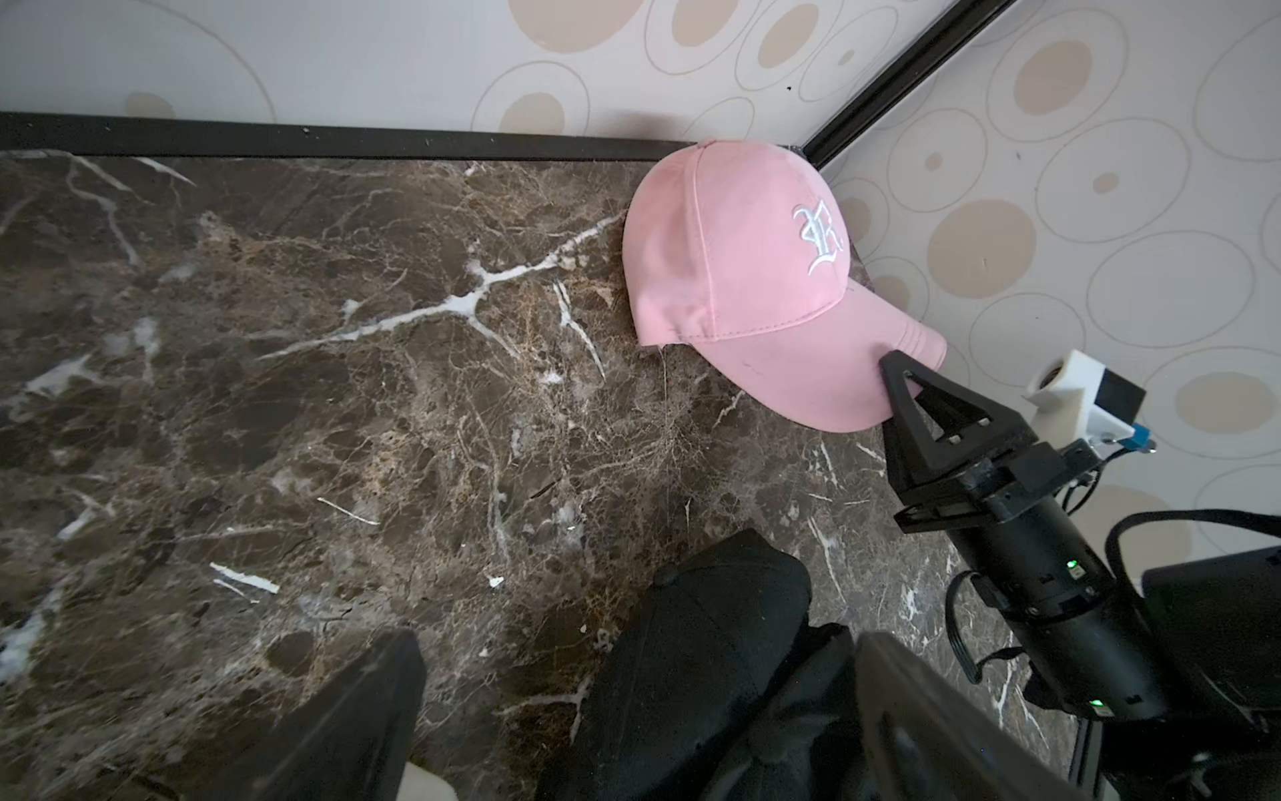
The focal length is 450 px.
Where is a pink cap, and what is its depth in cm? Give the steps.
Location: (736, 245)
Edge pixels: (631, 205), (941, 361)
Apparent size = sqrt((941 - 631)^2 + (361 - 205)^2) = 347 px
True size ≈ 23.9 cm
Depth = focal length * true size / apparent size = 450 * 23.9 / 347 = 31.0 cm
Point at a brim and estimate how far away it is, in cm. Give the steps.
Location: (807, 368)
Edge pixels: (752, 396), (931, 329)
Apparent size = sqrt((931 - 752)^2 + (396 - 329)^2) = 191 px
True size ≈ 13.5 cm
Depth = focal length * true size / apparent size = 450 * 13.5 / 191 = 31.8 cm
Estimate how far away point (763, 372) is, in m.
0.314
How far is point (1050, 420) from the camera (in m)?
0.287
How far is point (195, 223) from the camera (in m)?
0.213
